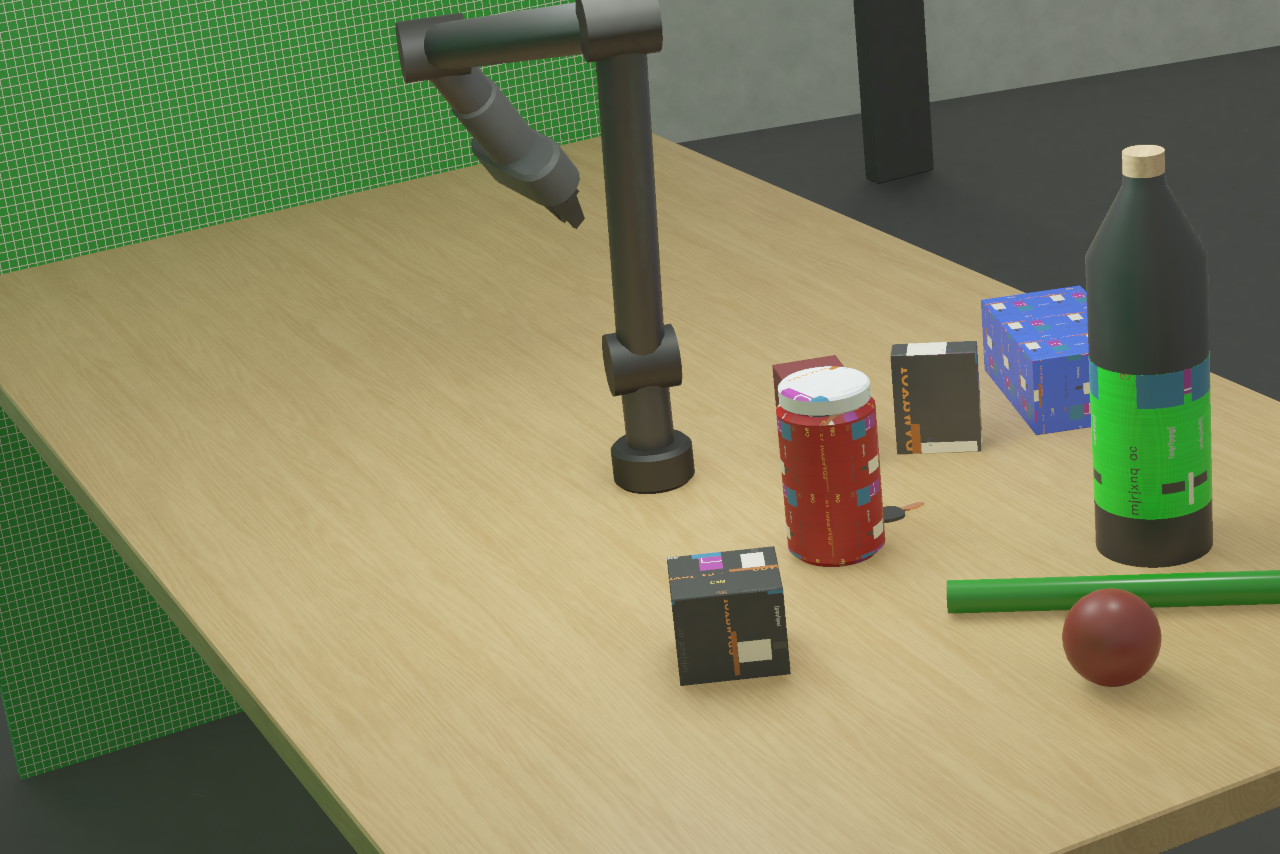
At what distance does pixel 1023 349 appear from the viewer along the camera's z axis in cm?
212.9

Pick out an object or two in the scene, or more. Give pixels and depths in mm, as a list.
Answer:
- bottle (1149, 374): 1814 mm

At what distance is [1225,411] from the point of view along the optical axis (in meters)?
2.135

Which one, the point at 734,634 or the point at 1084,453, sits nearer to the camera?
the point at 734,634

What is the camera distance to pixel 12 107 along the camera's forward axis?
2.827 m

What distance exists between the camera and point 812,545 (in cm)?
192.1

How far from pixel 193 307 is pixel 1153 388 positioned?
122.6cm

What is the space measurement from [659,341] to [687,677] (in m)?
0.381

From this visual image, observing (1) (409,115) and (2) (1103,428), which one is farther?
(1) (409,115)

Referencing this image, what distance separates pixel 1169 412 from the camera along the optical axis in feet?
5.985

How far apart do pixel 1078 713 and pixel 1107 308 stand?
12.24 inches

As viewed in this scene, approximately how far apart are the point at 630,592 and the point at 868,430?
0.221 metres

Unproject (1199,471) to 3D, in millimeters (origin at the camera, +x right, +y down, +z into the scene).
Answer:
(415, 33, 1853)

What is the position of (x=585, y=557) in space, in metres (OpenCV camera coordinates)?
(-0.043, 0.104, 1.992)

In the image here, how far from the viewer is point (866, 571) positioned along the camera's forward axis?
6.287ft

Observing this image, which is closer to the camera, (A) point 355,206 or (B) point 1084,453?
(B) point 1084,453

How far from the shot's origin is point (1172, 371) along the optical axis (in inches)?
71.38

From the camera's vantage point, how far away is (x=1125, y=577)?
5.920 feet
